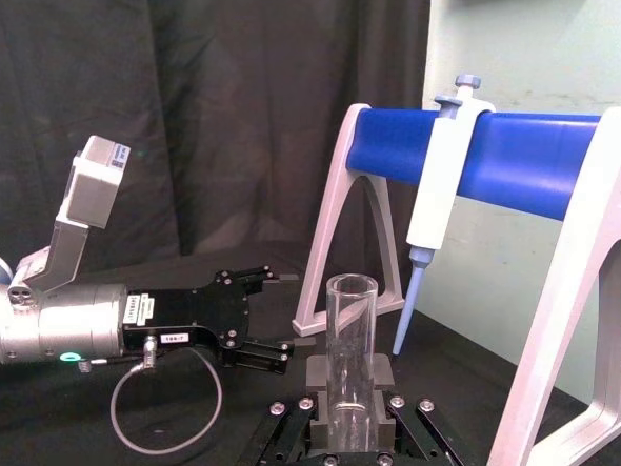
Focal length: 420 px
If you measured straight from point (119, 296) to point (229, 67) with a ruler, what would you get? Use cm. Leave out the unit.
51.5
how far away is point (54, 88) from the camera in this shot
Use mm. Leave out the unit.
601
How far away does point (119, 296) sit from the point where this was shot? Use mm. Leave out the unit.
324
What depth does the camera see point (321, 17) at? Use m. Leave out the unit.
0.742
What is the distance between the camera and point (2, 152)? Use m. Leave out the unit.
0.602
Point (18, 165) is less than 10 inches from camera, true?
no
